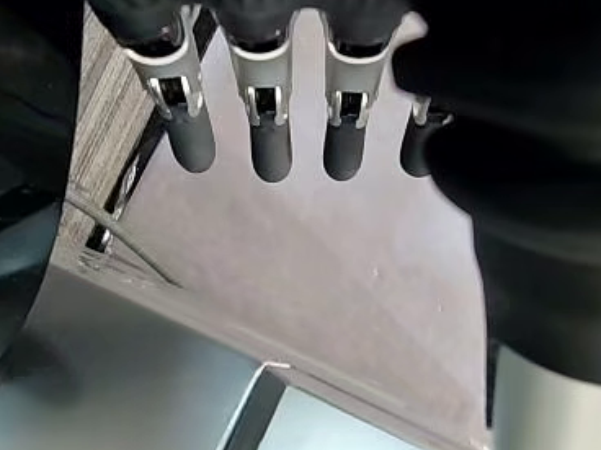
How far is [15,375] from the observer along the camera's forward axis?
0.257 meters

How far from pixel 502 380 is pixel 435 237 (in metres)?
0.677

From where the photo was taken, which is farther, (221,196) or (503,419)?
(221,196)

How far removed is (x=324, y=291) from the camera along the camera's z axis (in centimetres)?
75.1

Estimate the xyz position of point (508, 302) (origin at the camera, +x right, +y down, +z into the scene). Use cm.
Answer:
(2.7, 1.0, 6.3)

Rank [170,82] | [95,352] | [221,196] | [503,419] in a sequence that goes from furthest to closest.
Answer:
1. [221,196]
2. [95,352]
3. [170,82]
4. [503,419]

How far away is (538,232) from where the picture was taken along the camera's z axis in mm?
54

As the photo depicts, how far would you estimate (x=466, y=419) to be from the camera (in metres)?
0.640

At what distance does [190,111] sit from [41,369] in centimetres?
16.1

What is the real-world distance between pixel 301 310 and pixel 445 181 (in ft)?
2.294

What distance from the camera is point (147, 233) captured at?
2.849 ft

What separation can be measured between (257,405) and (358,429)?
0.144 feet

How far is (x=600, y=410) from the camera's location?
60 millimetres

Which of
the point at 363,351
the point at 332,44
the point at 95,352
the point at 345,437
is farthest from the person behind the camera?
the point at 363,351

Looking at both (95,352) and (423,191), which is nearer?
(95,352)

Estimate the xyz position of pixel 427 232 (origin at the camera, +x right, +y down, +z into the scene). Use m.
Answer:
(0.185, 0.011, 0.732)

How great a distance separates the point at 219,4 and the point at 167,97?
0.284 feet

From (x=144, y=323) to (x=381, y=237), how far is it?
544 millimetres

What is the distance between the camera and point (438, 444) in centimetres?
18.7

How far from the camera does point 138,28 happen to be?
125 mm

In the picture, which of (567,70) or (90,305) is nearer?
(567,70)

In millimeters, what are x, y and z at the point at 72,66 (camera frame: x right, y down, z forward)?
(-57, -40, 140)

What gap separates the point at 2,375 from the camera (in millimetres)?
261
